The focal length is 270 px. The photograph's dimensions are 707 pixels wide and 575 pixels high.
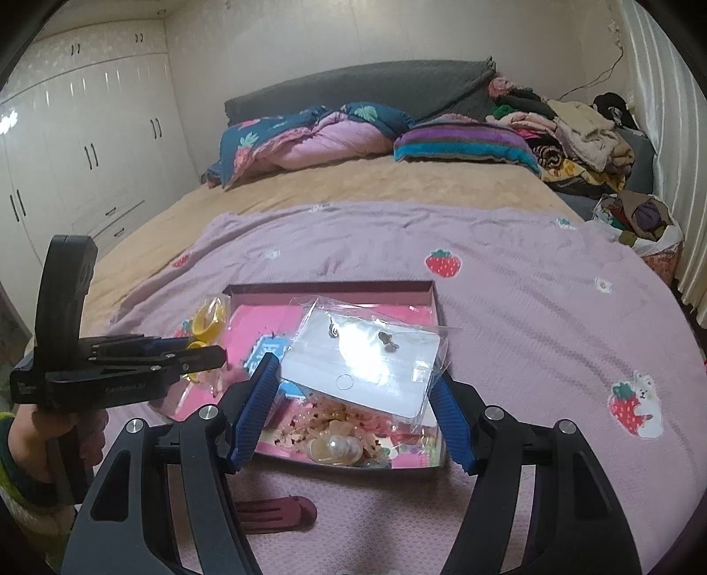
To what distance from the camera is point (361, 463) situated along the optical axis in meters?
0.180

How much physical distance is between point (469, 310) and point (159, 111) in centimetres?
308.9

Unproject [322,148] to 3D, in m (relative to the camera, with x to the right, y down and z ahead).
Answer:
(-0.135, -0.663, 1.142)

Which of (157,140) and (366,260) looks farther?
(157,140)

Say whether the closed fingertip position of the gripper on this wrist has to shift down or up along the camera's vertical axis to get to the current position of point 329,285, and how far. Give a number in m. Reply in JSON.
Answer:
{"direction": "up", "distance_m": 0.044}

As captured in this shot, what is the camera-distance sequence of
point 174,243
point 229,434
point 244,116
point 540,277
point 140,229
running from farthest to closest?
point 244,116 > point 140,229 > point 174,243 > point 540,277 > point 229,434

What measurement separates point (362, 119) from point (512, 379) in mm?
1247

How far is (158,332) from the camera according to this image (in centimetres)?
38.0

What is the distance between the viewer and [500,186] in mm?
689

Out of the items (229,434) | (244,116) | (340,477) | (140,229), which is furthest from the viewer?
(244,116)

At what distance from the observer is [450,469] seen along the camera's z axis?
0.178 m

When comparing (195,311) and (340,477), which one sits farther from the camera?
(195,311)

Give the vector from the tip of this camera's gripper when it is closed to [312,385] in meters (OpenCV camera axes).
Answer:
(-0.017, 0.002, -0.023)

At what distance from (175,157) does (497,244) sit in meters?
2.959

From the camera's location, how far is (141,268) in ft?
2.190

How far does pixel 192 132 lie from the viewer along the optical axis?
2.124m

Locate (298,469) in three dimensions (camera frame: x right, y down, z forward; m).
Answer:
(-0.046, 0.156, 0.197)

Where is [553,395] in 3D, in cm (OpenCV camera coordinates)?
(20.2, 10.5, 20.0)

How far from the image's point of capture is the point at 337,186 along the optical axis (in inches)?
33.53

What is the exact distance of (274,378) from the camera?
4.27 inches

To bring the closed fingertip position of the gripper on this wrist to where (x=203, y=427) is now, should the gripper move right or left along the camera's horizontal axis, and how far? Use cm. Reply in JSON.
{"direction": "left", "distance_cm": 4.6}

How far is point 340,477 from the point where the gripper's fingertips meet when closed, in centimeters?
13.5

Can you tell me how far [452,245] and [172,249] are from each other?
80.6 centimetres

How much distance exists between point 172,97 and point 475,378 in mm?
3311

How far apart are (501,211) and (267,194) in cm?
81.4

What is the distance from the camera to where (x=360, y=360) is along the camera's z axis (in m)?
0.109

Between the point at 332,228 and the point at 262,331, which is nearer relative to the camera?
the point at 262,331
